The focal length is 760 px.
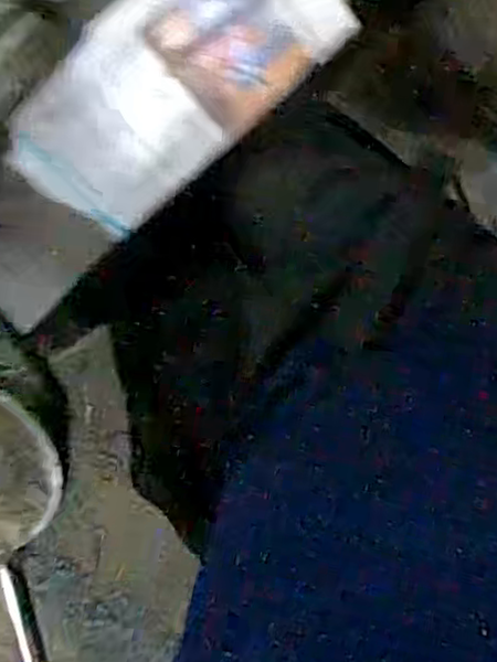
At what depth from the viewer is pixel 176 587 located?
62.7cm

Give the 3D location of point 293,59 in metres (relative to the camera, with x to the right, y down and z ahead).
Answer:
(0.031, -0.189, 0.519)

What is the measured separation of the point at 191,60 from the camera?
19.77 inches

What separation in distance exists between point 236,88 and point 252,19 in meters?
0.046

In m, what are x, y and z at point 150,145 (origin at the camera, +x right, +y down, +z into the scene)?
(-0.068, -0.130, 0.527)

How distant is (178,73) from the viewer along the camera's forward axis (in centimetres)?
50.5

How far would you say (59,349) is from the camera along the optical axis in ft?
1.930

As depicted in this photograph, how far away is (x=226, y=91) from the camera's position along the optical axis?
1.696 feet

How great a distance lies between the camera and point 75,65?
1.654 ft

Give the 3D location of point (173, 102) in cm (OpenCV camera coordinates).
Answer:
(-5.1, -15.6, 51.4)

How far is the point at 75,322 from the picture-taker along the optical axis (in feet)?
1.940

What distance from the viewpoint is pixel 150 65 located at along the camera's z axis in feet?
1.646

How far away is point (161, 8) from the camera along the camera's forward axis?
1.585 ft
